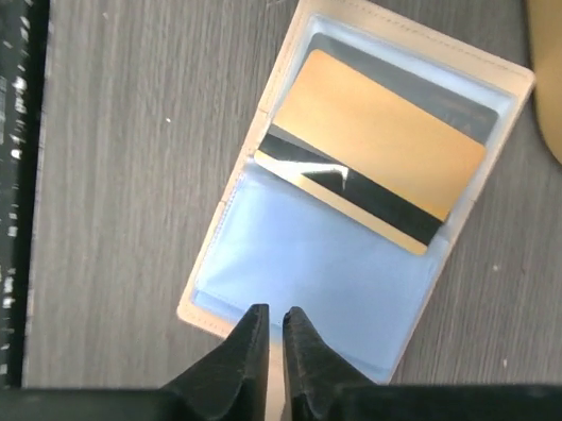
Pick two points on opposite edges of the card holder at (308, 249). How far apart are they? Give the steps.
Actual span ≈ 10.2 cm
Edges: (242, 147), (456, 237)
Span in the image = √((456 - 242)² + (237 - 147)²) = 232 px
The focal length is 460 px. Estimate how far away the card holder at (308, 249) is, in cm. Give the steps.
Distance = focal length · actual span / span in the image = 460 · 10.2 / 232 = 20.2 cm
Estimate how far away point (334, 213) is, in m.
0.201
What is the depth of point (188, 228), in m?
0.210
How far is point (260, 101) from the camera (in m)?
0.200
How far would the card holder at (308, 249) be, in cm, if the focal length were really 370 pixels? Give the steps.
Distance = focal length · actual span / span in the image = 370 · 10.2 / 232 = 16.3 cm
